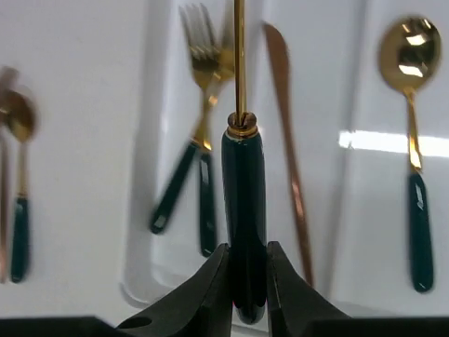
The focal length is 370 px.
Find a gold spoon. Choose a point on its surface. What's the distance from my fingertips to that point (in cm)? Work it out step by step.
Where the fingertips would meet: at (251, 250), depth ≈ 14.9 cm
Gold spoon: at (21, 115), depth ≈ 34.2 cm
Ahead = object depth - fingertip depth = 34.2 - 14.9 = 19.3 cm
Right of the fingertips ≈ -22.3 cm
Down from the fingertips ≈ -10.1 cm
Straight-line distance = √(ahead² + right² + down²) = √(19.3² + (-22.3)² + (-10.1)²) = 31.2 cm
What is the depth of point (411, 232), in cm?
25.4
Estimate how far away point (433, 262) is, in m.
0.253
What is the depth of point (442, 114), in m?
0.247
